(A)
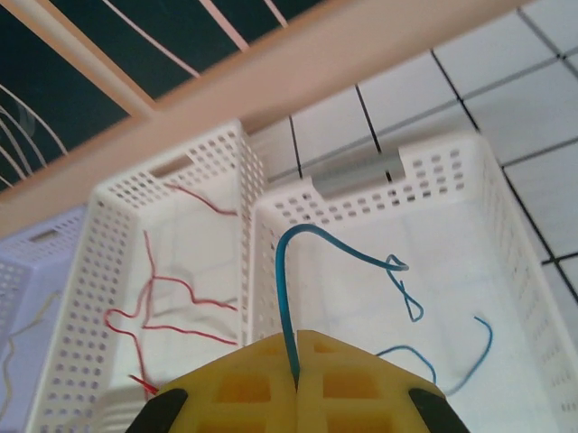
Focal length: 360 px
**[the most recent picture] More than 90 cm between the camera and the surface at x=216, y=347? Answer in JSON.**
{"result": false}

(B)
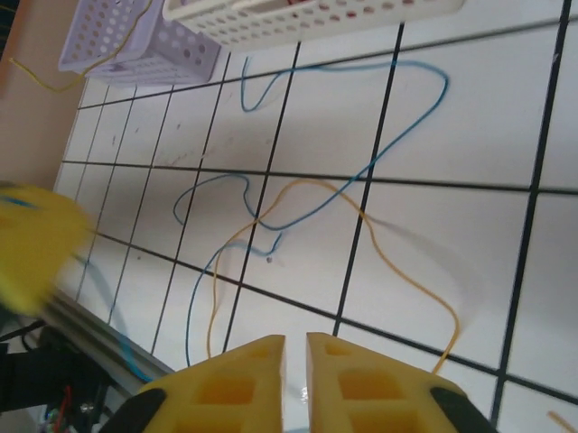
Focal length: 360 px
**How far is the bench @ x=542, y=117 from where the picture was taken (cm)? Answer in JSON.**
{"result_cm": 19.7}

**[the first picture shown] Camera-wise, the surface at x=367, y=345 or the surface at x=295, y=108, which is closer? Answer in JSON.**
{"result": "surface at x=367, y=345"}

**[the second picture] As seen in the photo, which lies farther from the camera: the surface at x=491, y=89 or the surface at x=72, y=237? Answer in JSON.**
{"result": "surface at x=491, y=89"}

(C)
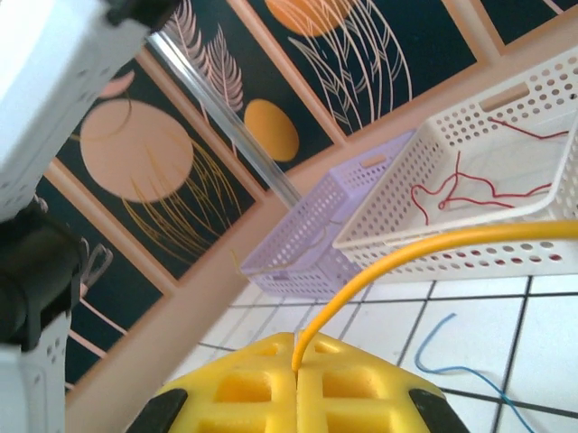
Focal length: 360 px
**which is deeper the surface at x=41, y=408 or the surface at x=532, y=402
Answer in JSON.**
{"result": "surface at x=41, y=408"}

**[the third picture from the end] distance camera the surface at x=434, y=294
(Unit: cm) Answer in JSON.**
{"result_cm": 31.1}

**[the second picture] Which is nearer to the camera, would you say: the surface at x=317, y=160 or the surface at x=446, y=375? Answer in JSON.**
{"result": "surface at x=446, y=375"}

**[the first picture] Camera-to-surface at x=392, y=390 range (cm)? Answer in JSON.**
{"result_cm": 6.2}

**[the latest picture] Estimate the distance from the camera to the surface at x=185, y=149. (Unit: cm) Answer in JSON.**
{"result_cm": 90.7}

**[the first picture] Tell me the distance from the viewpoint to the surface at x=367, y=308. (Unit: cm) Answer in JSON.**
{"result_cm": 33.2}

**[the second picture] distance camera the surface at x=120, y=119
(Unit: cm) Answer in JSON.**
{"result_cm": 52.6}

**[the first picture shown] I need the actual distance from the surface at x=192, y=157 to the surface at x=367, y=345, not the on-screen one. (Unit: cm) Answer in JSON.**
{"result_cm": 31.2}

